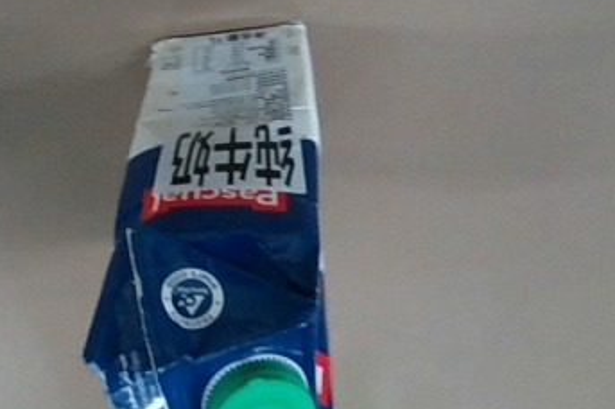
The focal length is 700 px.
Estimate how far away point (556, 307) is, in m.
0.45
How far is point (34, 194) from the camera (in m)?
0.39
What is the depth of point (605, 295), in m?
0.45
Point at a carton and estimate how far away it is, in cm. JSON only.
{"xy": [219, 275], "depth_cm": 20.1}
